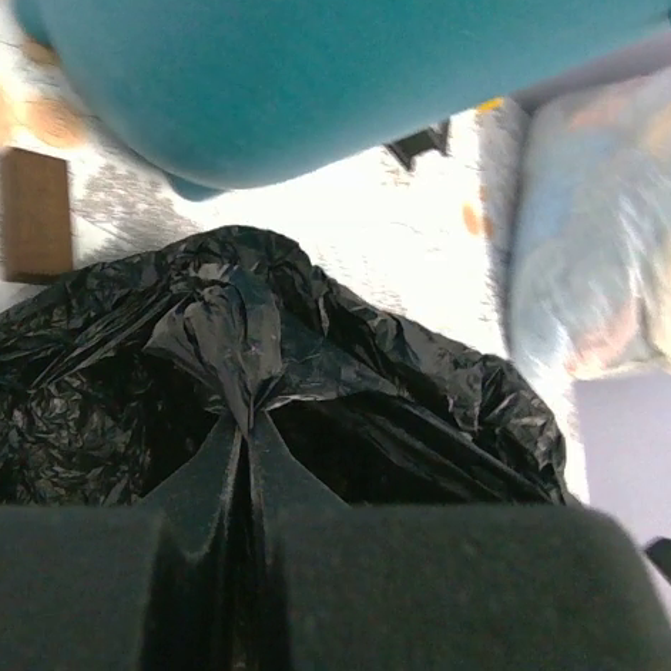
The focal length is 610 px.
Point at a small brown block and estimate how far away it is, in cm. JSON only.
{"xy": [33, 173], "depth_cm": 27.9}
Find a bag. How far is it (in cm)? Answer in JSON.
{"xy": [59, 408], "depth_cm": 22.2}
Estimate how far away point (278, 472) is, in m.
0.100
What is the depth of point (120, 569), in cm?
3.2
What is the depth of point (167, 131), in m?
0.288
